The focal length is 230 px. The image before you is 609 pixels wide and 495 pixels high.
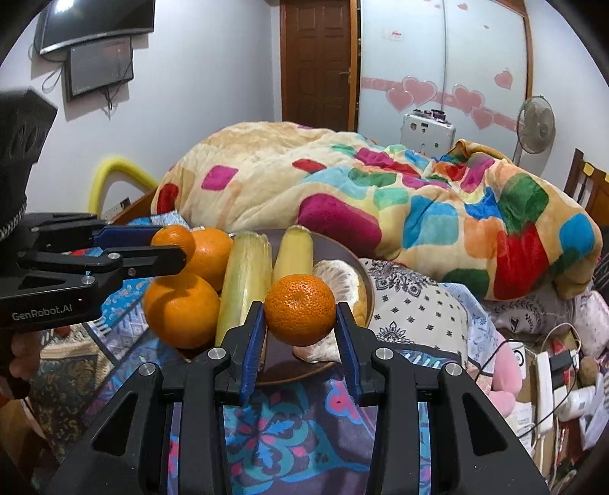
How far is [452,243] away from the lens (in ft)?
1.219

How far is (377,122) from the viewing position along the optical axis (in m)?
1.638

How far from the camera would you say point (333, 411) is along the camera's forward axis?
135 millimetres

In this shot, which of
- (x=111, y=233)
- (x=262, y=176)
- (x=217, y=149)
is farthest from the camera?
(x=217, y=149)

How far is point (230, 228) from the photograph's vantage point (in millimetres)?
477

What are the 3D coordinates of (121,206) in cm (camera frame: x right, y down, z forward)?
(-102.6, -26.7, 107.5)

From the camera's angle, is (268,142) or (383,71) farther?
(383,71)

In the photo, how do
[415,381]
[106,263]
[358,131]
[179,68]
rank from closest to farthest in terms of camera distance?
[415,381] < [106,263] < [179,68] < [358,131]

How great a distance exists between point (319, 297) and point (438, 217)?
1.378 feet

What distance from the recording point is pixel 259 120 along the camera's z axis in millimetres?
2233

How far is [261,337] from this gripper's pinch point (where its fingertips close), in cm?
3.4

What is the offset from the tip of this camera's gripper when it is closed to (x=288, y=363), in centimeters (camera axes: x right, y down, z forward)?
(-0.8, 4.3, 2.6)

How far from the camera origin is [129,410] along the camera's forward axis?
0.046 m

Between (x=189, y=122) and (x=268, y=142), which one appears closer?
(x=268, y=142)

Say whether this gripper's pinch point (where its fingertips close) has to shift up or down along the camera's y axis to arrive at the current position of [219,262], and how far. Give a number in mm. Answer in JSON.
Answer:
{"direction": "up", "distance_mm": 28}

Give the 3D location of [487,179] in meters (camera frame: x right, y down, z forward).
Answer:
(0.535, -0.205, 0.480)

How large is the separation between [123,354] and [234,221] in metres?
0.360

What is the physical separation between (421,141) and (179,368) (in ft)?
5.500

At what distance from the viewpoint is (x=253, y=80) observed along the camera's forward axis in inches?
74.25

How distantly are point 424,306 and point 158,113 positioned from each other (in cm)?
163.4

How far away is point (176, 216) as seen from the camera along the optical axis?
467mm

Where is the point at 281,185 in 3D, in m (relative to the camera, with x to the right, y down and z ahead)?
(-0.036, -0.149, 0.507)

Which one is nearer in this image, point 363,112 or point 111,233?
point 111,233

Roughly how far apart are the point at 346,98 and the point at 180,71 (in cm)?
166.7

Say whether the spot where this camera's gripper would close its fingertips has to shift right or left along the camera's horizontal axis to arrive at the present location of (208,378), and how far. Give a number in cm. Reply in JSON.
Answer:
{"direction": "left", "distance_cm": 3.0}

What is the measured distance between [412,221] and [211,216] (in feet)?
1.405

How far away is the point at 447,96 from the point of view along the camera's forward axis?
1.241 metres
